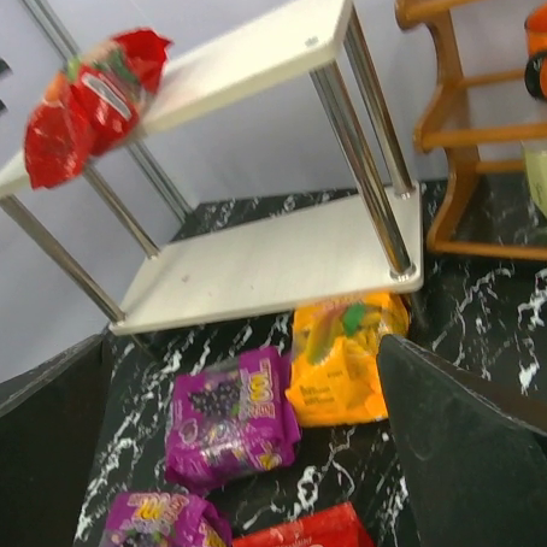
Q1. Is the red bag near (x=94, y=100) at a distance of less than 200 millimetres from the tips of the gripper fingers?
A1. no

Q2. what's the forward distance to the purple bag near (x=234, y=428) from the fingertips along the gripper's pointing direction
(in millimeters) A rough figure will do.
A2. 127

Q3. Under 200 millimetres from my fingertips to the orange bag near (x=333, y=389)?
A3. no

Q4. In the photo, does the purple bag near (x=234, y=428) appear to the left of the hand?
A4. yes

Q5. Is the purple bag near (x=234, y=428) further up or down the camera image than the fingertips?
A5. down

